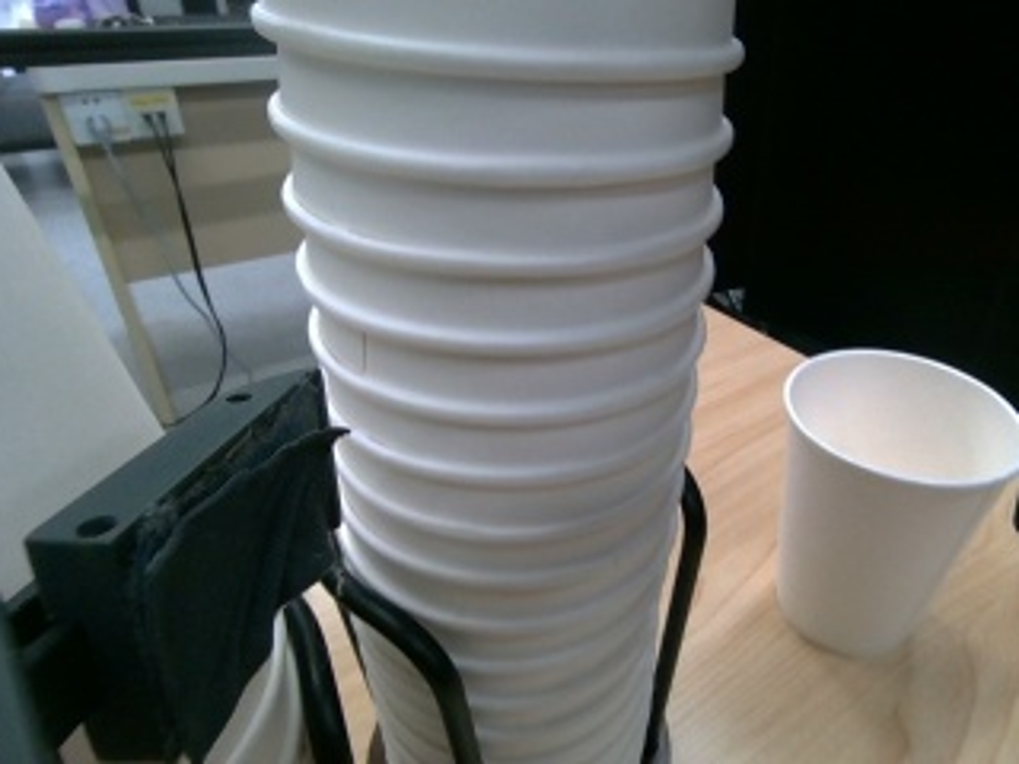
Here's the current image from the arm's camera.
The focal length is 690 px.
Quick one: is the single cup under 30mm wide? Answer yes or no.

No

Please tell me how long the single cup is. Reply in plain English.

Estimated 124mm.

